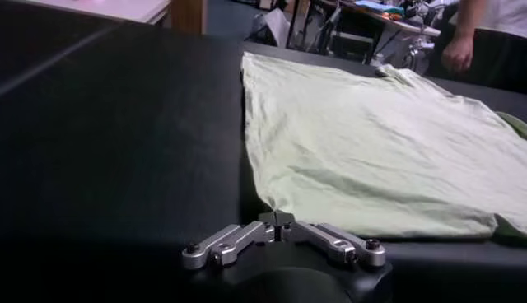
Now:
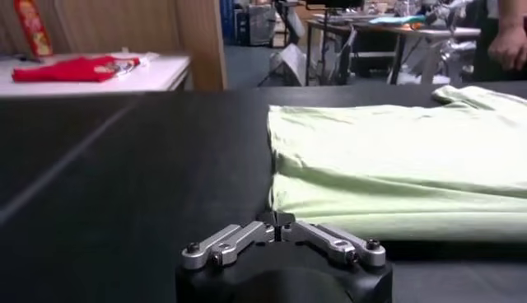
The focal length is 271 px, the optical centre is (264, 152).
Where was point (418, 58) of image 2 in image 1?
[392, 50]
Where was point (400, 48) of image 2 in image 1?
[378, 36]
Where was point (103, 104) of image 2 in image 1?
[80, 22]
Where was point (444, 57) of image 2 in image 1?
[412, 52]
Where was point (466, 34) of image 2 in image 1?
[432, 34]
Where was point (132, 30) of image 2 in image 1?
out of view
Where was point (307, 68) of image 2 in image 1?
[289, 37]
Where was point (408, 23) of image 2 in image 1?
[387, 12]
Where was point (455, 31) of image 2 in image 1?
[425, 30]
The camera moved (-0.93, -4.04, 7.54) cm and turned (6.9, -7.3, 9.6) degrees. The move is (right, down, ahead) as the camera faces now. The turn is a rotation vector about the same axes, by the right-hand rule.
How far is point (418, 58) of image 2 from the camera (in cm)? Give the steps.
Same point in image 1: (392, 50)
Lens distortion: small
With the camera's turn undone = (392, 50) rotated by (-6.9, 7.3, -9.6) degrees = (413, 57)
Shift in x = 413 - 418 = -5 px, too small to triangulate
Depth ≈ 302.3 cm
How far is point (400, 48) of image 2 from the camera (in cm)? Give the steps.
Same point in image 1: (378, 36)
Lens distortion: small
With the camera's turn undone = (378, 36) rotated by (-6.9, 7.3, -9.6) degrees = (395, 47)
Shift in x = 395 - 400 = -5 px, too small to triangulate
Depth ≈ 219.7 cm
